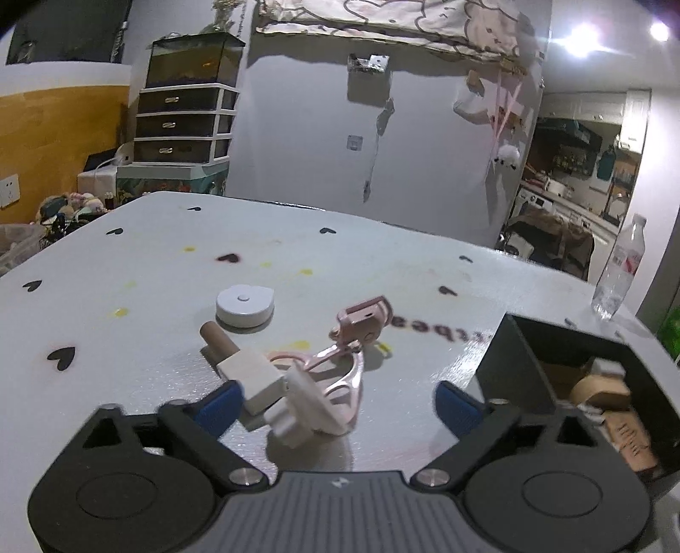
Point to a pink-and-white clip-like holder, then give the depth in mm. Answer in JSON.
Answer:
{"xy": [332, 383], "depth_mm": 237}

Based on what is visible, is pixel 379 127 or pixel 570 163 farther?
pixel 570 163

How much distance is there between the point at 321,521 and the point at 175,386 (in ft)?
0.628

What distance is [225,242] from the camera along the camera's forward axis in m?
0.418

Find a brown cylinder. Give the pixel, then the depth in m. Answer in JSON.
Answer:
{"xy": [219, 340], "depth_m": 0.224}

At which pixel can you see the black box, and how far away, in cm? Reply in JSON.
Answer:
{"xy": [502, 374], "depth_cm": 22.7}

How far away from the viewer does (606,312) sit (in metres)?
0.476

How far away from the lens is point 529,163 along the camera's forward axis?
8.765ft

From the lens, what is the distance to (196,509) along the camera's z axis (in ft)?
0.154

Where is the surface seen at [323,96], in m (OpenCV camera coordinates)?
(-0.057, -0.768, 0.953)

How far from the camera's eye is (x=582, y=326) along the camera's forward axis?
419mm

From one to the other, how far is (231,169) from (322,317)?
105.4cm

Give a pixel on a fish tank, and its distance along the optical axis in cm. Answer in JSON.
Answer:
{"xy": [193, 65], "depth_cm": 73.4}

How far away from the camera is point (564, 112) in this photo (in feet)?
6.344

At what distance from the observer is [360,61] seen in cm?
84.3

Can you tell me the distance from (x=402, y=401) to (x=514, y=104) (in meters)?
1.216

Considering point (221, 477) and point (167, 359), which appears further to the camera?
point (167, 359)

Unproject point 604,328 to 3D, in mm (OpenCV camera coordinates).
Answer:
(492, 32, 435)

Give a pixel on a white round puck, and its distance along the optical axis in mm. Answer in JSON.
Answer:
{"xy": [245, 305], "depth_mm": 273}

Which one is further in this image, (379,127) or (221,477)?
(379,127)

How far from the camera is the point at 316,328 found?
0.960ft

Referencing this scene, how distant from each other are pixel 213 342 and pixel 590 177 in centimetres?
335.7
